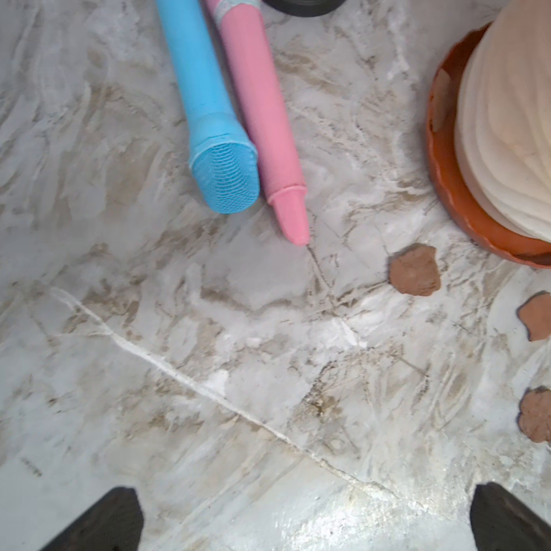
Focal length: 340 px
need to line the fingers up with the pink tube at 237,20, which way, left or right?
Left.

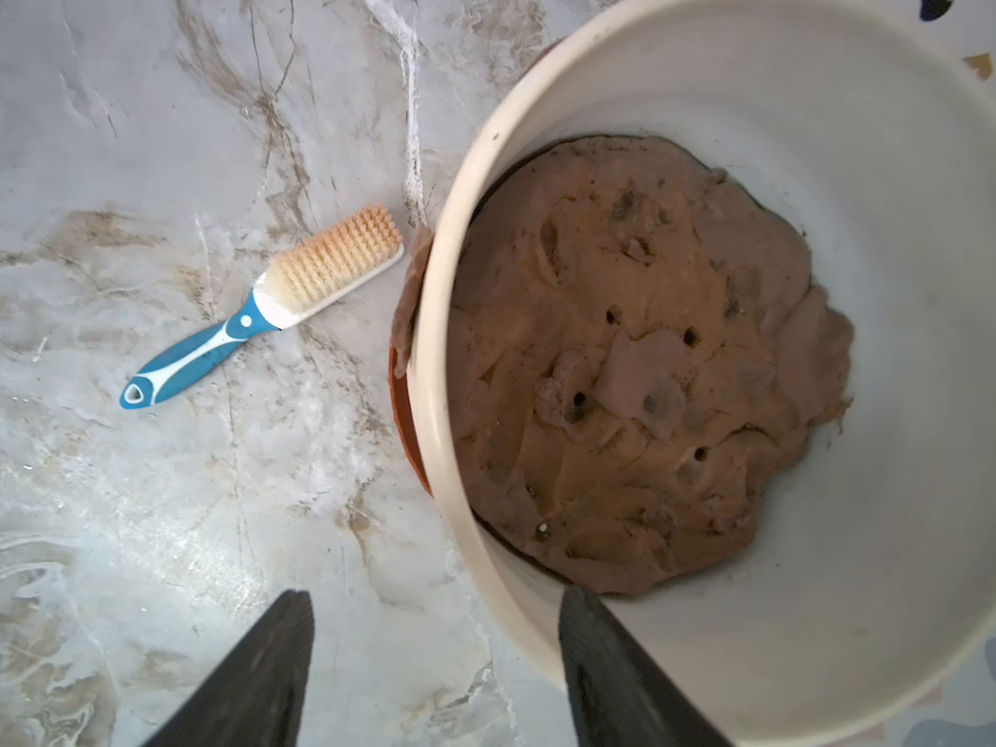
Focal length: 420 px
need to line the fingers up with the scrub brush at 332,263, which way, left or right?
Left.

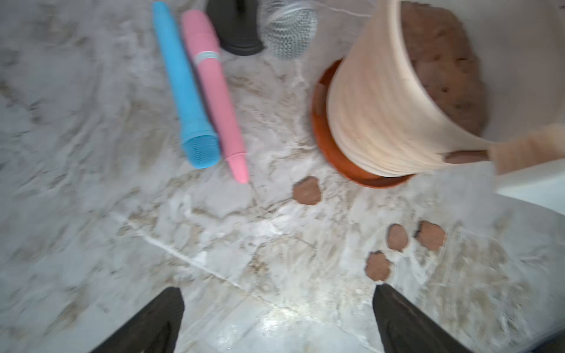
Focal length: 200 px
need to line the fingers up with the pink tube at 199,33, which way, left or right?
Left.

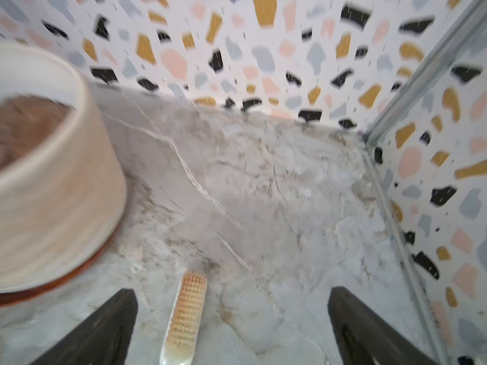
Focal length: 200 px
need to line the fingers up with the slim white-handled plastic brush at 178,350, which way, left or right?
Left.

